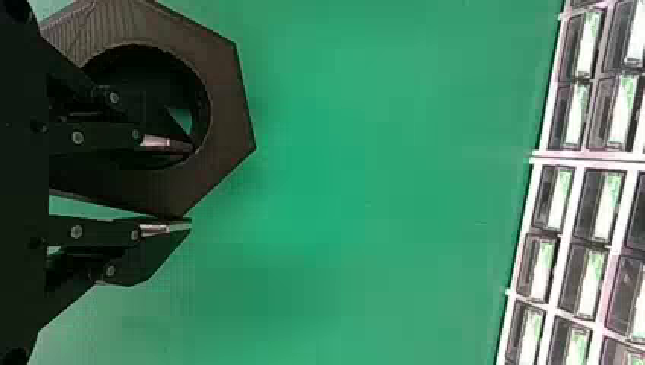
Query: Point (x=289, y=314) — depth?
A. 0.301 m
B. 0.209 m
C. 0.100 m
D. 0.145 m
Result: A.
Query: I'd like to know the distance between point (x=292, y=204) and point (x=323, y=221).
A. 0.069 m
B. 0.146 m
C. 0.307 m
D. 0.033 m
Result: D.
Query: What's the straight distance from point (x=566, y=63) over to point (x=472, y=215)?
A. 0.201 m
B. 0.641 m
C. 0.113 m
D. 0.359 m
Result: A.
